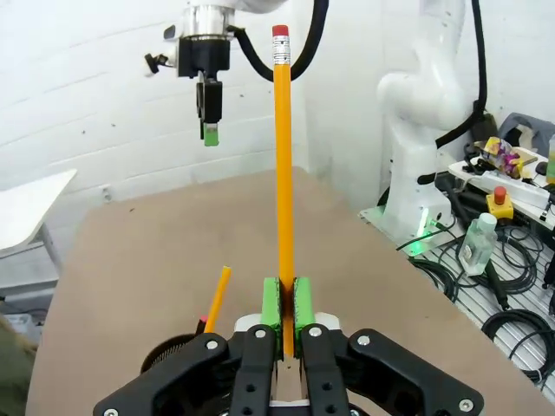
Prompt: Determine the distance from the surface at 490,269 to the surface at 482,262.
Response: About 3.6 cm.

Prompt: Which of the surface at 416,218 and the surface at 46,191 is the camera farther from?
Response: The surface at 46,191.

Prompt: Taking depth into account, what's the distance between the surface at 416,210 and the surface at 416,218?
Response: About 2.2 cm.

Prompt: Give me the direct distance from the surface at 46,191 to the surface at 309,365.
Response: About 116.3 cm.

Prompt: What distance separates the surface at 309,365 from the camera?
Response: About 8.6 cm.

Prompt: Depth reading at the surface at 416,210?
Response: About 71.2 cm.

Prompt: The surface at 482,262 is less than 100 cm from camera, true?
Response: Yep.

